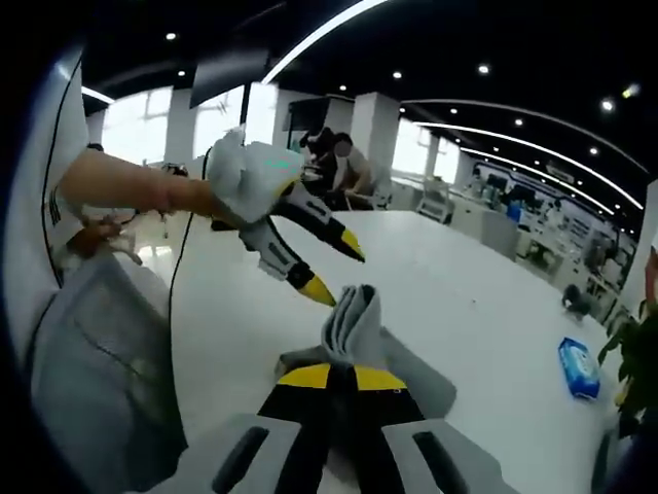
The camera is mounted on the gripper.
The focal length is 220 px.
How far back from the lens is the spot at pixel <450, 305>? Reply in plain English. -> Somewhere near 0.425 m.
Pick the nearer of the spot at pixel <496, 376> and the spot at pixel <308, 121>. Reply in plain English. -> It looks like the spot at pixel <496, 376> is nearer.
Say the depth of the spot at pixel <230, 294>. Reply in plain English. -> 0.362 m or so.
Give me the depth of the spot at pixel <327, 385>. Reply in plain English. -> 0.087 m or so.
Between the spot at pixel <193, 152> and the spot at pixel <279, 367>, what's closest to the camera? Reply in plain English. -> The spot at pixel <279, 367> is nearer.
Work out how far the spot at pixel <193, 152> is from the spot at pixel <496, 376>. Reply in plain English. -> Looks like 4.269 m.
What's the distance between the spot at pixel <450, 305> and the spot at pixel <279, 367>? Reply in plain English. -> That's roughly 0.375 m.
